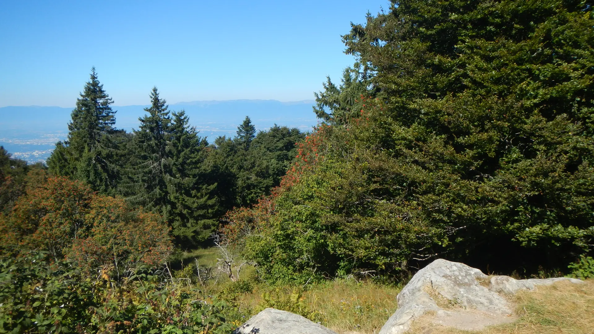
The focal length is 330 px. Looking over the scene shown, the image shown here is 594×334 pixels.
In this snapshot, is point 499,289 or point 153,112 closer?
point 499,289

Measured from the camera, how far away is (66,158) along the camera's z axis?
3184 cm

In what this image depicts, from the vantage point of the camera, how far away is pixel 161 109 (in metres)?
31.1

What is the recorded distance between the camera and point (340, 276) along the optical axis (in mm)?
11297

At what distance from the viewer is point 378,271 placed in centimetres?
1102

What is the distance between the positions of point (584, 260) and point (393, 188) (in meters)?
4.41

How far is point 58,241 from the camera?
18094mm

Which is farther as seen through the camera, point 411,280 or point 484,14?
point 484,14

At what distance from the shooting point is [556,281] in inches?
222

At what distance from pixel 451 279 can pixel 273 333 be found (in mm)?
3488

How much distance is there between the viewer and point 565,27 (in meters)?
7.86

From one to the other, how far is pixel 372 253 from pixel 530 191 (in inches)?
155

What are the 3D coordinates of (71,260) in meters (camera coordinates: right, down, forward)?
(-2.29, 0.95, 3.39)

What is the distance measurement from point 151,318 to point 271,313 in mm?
1961

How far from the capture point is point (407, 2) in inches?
493

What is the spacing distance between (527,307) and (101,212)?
2054 cm

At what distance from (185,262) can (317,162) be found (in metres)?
18.3

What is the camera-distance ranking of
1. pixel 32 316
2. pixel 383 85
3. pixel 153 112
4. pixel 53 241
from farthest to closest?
pixel 153 112 > pixel 53 241 > pixel 383 85 > pixel 32 316

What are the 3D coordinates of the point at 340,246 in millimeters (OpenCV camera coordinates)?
(1343, 2442, 10328)

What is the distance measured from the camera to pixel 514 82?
827 cm

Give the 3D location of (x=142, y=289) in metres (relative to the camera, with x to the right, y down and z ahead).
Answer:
(-1.48, 1.17, 3.20)

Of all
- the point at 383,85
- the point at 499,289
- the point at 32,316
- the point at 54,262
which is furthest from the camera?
the point at 383,85

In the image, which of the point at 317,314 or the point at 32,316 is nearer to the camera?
the point at 32,316
